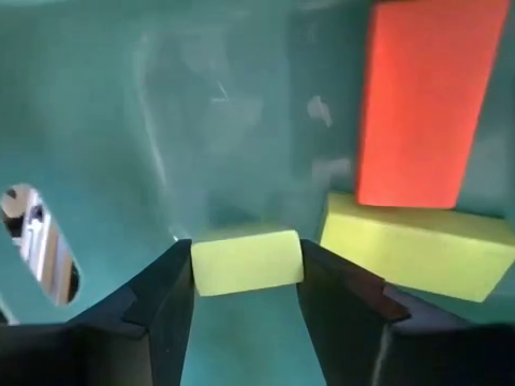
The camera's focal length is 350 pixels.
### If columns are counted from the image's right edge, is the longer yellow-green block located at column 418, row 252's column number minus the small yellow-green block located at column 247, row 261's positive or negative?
negative

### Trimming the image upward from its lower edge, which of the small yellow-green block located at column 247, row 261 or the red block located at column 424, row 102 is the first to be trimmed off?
the small yellow-green block

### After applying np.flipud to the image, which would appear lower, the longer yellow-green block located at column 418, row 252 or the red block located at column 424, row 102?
the red block

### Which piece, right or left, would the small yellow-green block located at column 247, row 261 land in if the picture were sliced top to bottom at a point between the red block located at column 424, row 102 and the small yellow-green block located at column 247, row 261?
left

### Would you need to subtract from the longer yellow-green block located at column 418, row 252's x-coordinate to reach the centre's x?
yes

